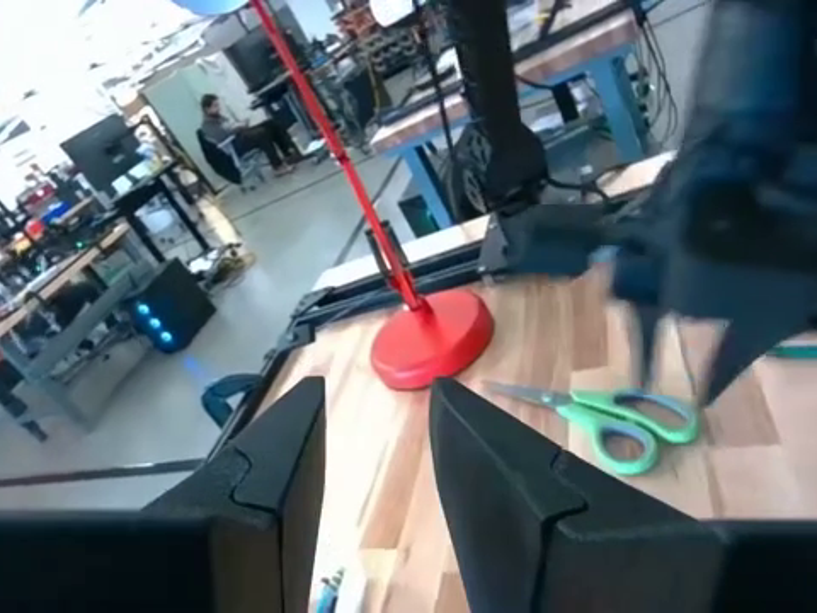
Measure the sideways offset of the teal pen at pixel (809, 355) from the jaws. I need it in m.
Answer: Maybe 0.335 meters to the right.
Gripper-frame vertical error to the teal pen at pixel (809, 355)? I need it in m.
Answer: It's 0.109 meters down in the gripper's frame.
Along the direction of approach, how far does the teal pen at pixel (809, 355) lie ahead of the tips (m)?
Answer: Approx. 0.266 meters.
